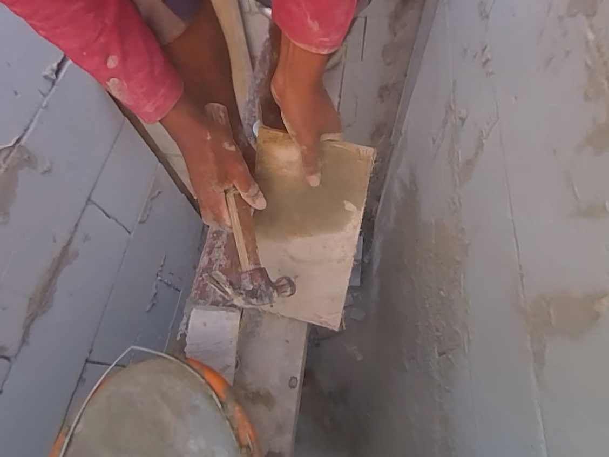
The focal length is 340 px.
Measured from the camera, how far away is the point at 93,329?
84.1cm

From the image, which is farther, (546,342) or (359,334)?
(359,334)

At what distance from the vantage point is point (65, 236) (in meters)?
0.728

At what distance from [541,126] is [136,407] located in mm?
610

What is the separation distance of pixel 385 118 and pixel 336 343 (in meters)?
1.493

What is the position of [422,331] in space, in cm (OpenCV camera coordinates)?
(32.8, 28.7, 94.1)

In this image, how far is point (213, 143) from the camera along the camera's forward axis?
391 millimetres

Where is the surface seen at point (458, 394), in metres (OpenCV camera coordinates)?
(0.290, 0.312, 0.637)

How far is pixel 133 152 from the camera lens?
936 millimetres

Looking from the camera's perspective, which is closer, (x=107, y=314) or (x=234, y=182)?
(x=234, y=182)

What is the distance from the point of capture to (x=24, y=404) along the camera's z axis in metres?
0.668

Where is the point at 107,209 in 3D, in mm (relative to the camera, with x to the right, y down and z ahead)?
(-497, -47, 853)

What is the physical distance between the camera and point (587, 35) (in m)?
0.367

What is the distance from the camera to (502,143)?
0.552 metres

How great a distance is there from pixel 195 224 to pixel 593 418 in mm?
1292

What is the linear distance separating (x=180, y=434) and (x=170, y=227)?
893mm

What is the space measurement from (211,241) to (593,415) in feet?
1.947

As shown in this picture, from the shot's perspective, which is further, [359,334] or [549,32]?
[359,334]

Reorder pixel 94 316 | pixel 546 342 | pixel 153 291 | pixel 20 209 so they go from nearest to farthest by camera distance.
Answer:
pixel 546 342
pixel 20 209
pixel 94 316
pixel 153 291

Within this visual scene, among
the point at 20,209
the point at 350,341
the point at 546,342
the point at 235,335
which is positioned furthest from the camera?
the point at 350,341

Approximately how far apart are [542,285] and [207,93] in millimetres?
486

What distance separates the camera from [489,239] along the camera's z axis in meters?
0.563

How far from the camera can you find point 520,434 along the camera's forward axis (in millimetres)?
422
